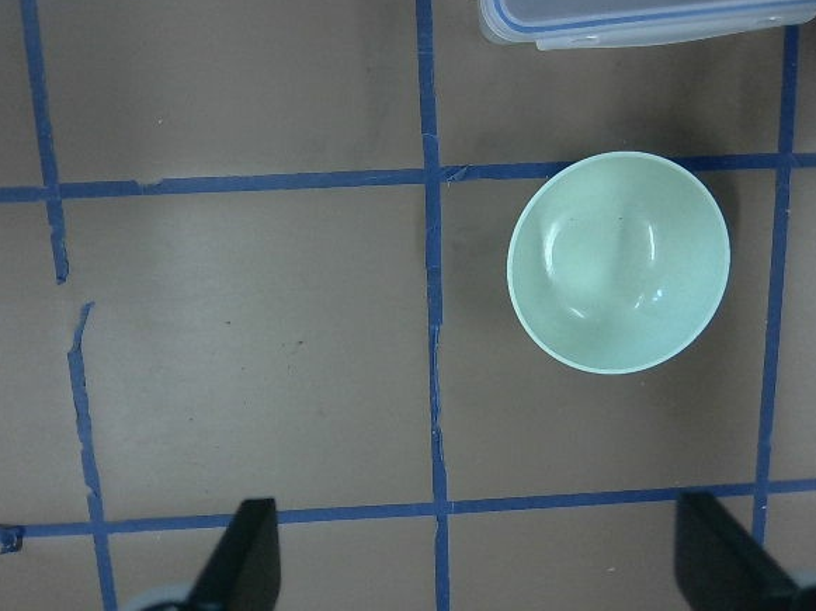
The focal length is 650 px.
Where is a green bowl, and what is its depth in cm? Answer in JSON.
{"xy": [620, 266], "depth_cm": 44.7}
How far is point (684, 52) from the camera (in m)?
0.425
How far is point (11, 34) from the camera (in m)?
0.405
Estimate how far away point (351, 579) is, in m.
0.489
